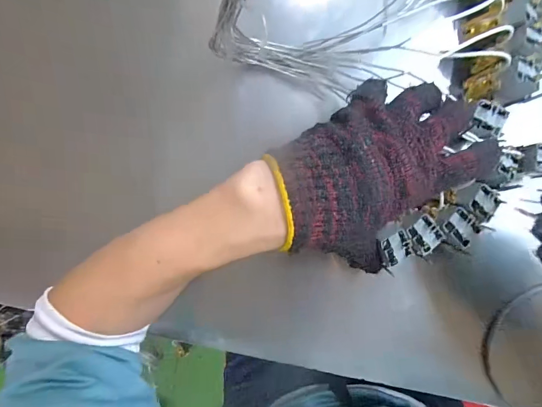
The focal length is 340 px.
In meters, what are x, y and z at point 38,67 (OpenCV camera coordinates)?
(-0.513, -0.301, 0.762)

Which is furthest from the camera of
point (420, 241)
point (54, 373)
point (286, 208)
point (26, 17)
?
point (26, 17)

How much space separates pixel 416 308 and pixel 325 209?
25.9 cm

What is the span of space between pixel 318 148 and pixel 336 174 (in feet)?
0.068

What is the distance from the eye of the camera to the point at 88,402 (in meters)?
0.228

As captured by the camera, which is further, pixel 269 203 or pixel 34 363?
pixel 34 363

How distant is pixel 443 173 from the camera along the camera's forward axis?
9.33 inches

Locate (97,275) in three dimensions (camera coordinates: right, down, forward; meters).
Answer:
(-0.126, 0.052, 0.251)

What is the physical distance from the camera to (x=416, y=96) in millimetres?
254

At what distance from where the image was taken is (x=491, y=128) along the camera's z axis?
278 millimetres

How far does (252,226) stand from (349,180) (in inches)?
2.62

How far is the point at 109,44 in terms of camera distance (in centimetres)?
91.9

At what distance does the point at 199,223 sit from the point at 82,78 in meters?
0.829

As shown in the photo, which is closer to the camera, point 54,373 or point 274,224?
point 274,224

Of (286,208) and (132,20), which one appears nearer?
(286,208)

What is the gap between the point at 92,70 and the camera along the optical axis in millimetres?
877

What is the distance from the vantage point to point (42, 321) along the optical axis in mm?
255

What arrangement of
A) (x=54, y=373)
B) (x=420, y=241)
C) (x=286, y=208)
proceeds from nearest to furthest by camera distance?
(x=286, y=208)
(x=54, y=373)
(x=420, y=241)

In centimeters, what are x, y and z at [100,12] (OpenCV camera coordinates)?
(-43.3, -48.6, 87.7)

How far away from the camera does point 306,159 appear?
21.1 cm

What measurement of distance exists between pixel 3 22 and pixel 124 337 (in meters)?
0.748

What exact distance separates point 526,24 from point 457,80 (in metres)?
0.064

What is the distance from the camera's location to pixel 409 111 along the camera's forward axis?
0.820 feet
